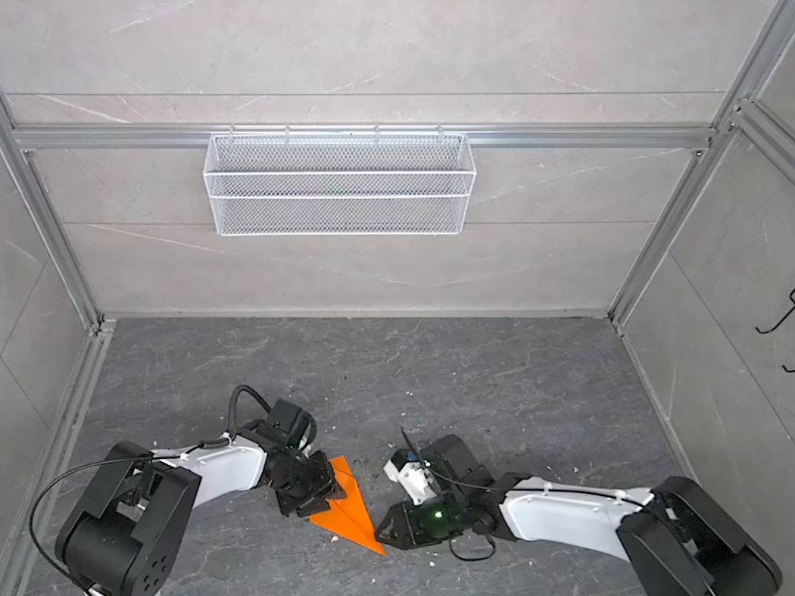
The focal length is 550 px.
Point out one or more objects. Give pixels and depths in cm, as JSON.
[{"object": "white wire mesh basket", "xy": [275, 192], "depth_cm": 95.9}]
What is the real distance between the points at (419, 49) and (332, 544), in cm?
79.0
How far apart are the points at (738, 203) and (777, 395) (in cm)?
32.7
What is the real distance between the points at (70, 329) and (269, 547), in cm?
66.2
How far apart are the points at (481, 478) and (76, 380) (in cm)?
87.7
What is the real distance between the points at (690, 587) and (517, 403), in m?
0.647
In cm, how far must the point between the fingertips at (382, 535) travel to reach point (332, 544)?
8.5
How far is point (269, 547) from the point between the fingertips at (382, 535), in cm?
18.6
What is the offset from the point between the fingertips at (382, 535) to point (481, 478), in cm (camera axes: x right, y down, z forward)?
12.0, -12.2, -14.6
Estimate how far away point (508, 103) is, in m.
0.913
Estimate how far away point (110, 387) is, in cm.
111.5
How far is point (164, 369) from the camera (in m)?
1.140
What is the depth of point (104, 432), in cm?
104.3
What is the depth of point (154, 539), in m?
0.490
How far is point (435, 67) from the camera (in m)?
0.865
